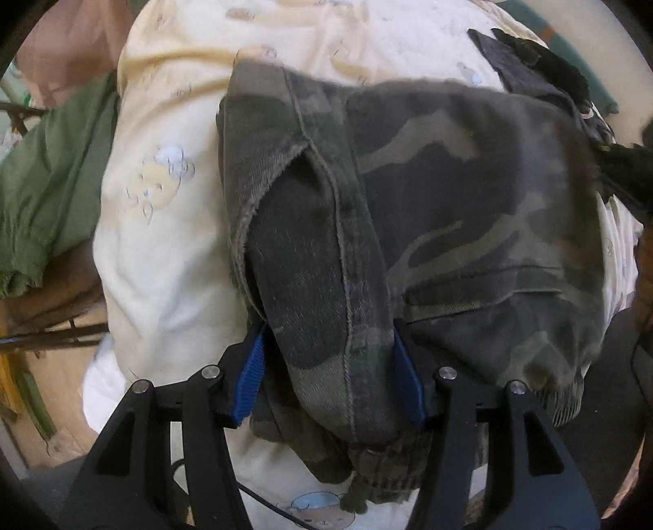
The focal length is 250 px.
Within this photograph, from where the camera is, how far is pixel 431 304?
0.131 m

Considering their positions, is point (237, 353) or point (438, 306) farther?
point (438, 306)

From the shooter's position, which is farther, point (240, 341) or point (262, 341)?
point (240, 341)

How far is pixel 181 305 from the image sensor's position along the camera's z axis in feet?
0.421

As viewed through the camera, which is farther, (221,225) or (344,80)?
(344,80)

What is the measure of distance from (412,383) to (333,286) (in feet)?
0.148

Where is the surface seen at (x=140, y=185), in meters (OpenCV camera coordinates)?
(-0.126, -0.052, 0.129)

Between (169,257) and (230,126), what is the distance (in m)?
0.083

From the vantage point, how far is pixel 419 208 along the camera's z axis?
0.129 m

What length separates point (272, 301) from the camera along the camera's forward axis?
0.096 m

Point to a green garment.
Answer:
(48, 183)

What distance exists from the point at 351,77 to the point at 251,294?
21.1cm

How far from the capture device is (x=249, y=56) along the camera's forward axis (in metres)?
0.161

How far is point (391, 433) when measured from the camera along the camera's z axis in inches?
3.41

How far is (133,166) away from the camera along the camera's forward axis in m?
0.131

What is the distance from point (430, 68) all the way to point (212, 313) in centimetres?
35.8

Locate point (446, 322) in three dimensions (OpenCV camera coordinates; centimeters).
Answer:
(6.6, 3.4, 12.7)

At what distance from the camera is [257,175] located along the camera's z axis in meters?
0.094
